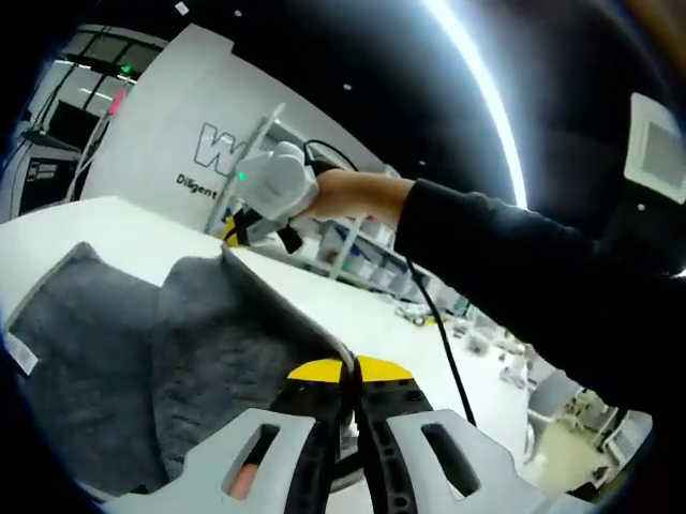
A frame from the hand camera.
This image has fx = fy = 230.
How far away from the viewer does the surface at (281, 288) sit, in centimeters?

That's 68.9 cm.

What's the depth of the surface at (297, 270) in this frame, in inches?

It's about 45.2 in away.

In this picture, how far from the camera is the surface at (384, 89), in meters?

Maybe 2.066 m.

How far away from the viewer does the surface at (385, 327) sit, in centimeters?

I'd say 79.4 cm.

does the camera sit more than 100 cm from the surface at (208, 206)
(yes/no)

yes

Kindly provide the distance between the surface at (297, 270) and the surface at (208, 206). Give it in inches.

Just about 70.3 in.

